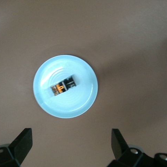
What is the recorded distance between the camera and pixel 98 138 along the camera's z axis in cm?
43.7

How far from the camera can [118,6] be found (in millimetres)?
379

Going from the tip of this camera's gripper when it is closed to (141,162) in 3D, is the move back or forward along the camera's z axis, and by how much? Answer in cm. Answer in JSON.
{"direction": "back", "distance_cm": 6.7}

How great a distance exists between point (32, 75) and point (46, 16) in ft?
0.57

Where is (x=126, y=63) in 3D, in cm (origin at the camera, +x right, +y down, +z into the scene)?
(12.8, -5.8, 40.4)

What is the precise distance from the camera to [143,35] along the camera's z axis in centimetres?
39.3

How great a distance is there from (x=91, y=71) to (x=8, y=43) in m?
0.25

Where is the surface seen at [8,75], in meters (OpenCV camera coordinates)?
(-0.225, -0.023, 0.396)

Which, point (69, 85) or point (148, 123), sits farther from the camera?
point (148, 123)

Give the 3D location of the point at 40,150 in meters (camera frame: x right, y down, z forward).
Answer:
(-0.140, 0.221, 0.436)

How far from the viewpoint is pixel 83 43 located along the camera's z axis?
39.0cm

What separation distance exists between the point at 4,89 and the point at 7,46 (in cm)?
12.5

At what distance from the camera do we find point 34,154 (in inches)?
17.21

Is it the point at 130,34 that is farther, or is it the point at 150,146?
the point at 150,146

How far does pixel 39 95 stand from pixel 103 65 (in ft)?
0.68

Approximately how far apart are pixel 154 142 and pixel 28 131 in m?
0.45

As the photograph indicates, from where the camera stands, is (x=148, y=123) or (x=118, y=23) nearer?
(x=118, y=23)

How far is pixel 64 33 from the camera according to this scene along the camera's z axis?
1.260 ft

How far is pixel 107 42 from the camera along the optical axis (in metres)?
0.39

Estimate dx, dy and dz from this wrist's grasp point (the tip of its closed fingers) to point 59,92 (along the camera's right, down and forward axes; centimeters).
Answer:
(-5.3, -4.0, 20.9)

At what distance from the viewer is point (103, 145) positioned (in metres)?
0.44

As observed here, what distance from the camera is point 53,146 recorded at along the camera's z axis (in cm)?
43.6

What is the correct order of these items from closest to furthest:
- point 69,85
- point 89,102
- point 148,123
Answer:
1. point 69,85
2. point 89,102
3. point 148,123

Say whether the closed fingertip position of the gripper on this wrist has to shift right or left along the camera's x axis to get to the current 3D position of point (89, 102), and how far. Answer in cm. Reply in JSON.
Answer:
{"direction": "right", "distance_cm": 3.1}

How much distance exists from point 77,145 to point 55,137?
7.7cm

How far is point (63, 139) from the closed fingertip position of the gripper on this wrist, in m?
0.30

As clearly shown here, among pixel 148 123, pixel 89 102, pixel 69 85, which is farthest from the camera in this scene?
pixel 148 123
